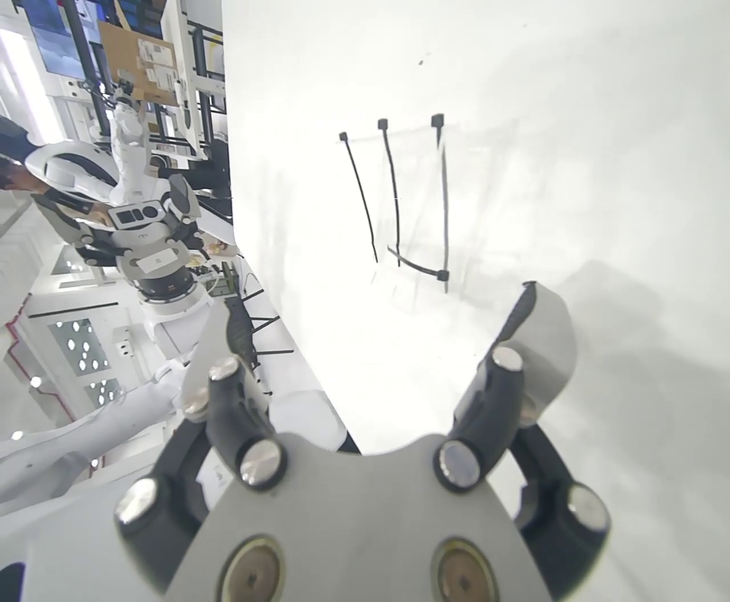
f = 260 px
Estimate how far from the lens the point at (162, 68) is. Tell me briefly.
The z-distance from the camera to the point at (162, 68) is 1384 mm.
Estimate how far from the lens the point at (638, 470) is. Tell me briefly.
The z-distance from the camera to the point at (638, 470) is 101 mm.
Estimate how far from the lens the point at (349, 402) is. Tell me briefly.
The z-distance from the camera to the point at (349, 402) is 302 mm.
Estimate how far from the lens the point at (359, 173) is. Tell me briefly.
The z-distance from the camera to the point at (359, 173) is 212 mm.
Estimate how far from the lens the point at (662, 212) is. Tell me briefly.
The z-distance from the camera to the point at (662, 212) is 85 mm.
